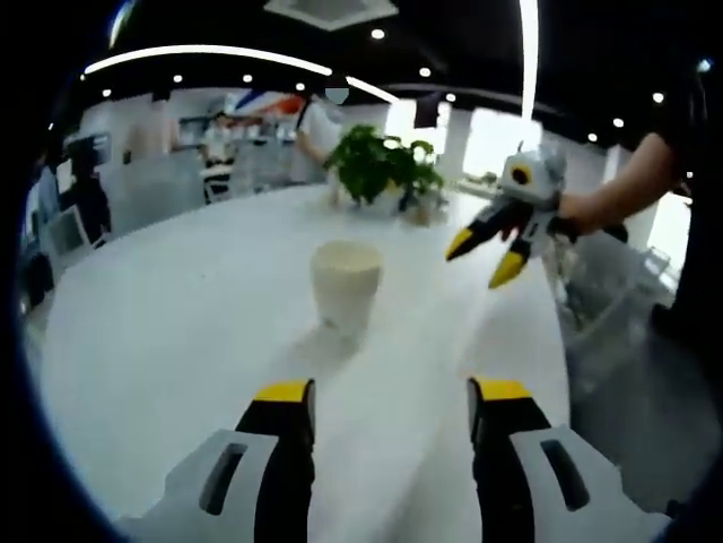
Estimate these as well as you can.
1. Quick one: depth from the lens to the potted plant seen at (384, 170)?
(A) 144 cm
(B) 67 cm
B
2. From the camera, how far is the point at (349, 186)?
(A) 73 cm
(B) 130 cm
A
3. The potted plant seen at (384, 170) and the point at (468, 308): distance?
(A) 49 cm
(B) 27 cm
A
